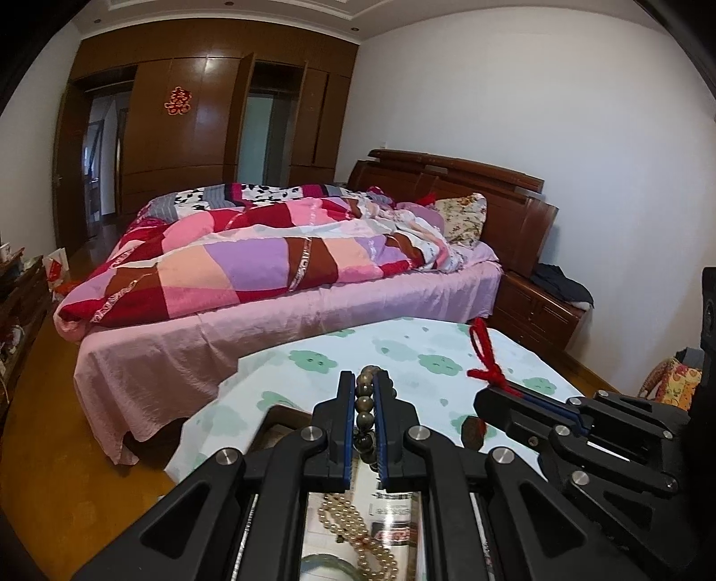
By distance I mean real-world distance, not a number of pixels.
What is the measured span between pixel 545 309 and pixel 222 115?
10.960ft

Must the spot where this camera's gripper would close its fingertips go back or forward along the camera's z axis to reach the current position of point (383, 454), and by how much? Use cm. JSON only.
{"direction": "back", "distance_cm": 5.8}

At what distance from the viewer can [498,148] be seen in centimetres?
156.2

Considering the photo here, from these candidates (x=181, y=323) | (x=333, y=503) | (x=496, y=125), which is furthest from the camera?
(x=496, y=125)

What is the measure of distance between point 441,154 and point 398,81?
1125 mm

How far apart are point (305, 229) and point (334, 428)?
1.032 metres

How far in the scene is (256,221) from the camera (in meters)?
0.965

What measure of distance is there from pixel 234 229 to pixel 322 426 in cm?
97.5

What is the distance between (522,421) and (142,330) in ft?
2.510

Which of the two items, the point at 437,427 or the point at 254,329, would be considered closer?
the point at 437,427

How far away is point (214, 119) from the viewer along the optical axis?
6.897ft

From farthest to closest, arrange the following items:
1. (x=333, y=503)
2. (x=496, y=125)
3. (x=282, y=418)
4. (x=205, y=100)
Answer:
(x=205, y=100)
(x=496, y=125)
(x=282, y=418)
(x=333, y=503)

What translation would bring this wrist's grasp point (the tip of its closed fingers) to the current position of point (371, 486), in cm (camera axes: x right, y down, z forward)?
(1.0, 13.4, 9.2)

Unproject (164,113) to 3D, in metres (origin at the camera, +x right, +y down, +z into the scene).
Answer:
(-1.993, -1.979, 1.705)

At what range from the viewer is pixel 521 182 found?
1.385 metres

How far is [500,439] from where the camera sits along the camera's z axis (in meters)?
0.280

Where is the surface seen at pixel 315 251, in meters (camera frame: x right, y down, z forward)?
(-0.151, -0.190, 0.900)

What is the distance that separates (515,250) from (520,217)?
0.673ft

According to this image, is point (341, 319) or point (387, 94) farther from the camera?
point (387, 94)

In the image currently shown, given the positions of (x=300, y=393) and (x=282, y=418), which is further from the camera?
(x=300, y=393)

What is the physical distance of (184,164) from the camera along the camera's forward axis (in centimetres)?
216.7

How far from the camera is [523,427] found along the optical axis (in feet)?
0.308

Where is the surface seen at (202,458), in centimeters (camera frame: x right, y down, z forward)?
(-15.3, 14.5, 20.5)

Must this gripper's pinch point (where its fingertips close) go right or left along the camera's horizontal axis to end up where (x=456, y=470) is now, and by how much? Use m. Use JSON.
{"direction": "right", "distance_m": 0.025}

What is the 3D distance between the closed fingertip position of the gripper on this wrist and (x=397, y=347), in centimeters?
29.8

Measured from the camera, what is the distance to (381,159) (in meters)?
2.410

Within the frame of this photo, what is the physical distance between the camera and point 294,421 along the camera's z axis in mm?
247
